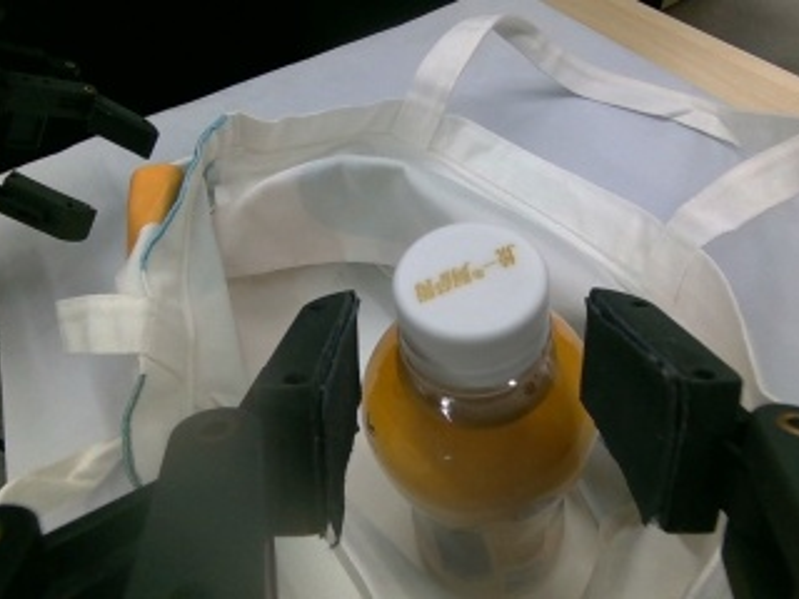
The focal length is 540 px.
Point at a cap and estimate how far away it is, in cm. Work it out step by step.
Pixel: (470, 270)
Edges: (471, 223), (471, 388)
Apparent size = 388 - 223 = 165 px
Actual size ~ 2.6 cm
Depth = focal length * actual size / apparent size = 540 * 2.6 / 165 = 8.5 cm
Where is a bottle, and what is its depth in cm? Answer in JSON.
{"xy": [480, 433], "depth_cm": 9.3}
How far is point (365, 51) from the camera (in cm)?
48.5
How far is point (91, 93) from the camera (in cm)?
33.3
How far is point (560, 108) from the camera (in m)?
0.403
